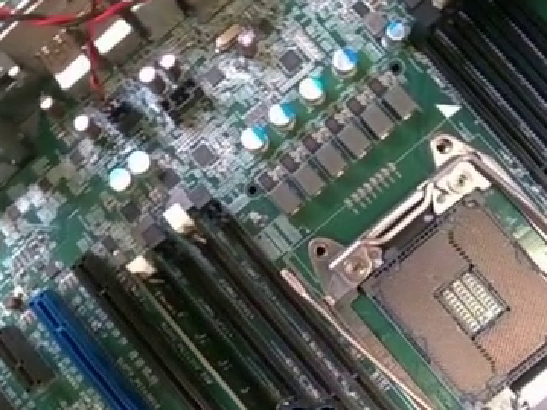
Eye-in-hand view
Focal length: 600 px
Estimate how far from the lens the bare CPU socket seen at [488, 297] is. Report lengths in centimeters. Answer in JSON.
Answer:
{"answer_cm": 20.5}
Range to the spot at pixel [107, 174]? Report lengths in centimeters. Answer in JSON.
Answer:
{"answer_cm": 22.1}
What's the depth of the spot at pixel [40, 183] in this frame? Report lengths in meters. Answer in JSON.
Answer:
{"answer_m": 0.222}
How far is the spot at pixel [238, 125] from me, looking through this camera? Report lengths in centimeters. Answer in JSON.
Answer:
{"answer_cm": 21.9}
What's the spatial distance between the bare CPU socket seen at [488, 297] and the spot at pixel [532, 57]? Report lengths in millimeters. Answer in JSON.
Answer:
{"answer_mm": 85}
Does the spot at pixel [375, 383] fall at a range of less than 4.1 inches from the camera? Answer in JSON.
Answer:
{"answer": false}
